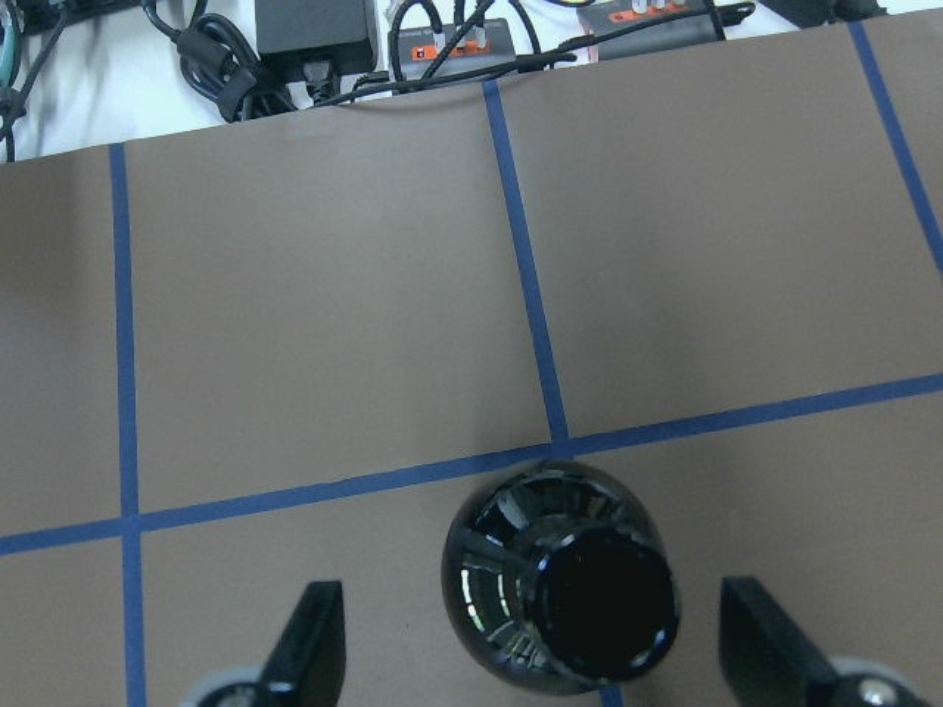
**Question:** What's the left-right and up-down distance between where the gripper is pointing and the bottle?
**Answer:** 0.003 metres right and 0.020 metres up

